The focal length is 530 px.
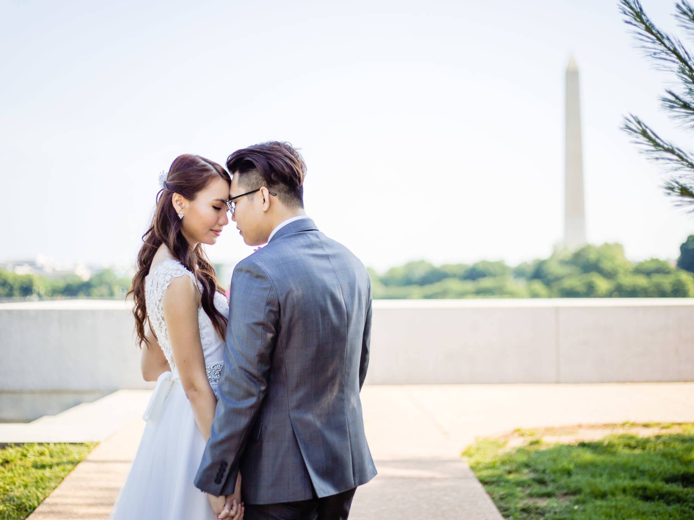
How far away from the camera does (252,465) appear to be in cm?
165

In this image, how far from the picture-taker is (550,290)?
4303 centimetres

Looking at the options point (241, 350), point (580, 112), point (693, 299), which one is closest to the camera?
point (241, 350)

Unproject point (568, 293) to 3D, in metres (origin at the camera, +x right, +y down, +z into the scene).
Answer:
(17.66, 2.69, 41.66)

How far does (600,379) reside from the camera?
701 cm

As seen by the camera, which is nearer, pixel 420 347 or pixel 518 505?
pixel 518 505

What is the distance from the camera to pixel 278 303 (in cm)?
157

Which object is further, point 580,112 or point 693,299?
point 580,112

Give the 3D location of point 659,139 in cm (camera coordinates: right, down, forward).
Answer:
(193, -74, 321)

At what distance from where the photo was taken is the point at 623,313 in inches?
277

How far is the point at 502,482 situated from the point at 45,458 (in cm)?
346

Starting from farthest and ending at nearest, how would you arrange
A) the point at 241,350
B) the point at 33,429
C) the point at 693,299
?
the point at 693,299, the point at 33,429, the point at 241,350

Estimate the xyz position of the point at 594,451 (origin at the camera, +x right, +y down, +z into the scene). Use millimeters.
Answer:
(2014, 1562, 4248)

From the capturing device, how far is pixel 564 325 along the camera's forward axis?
7.08 metres

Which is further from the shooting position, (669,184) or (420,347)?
(420,347)

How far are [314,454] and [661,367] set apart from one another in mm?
6942

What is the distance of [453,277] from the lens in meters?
46.5

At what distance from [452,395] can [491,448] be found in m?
2.00

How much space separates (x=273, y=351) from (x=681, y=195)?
2.69 metres

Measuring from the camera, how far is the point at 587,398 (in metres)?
6.12

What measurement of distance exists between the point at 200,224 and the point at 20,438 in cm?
374

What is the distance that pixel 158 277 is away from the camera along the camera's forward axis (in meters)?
1.90

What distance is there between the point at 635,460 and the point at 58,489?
4.09 m
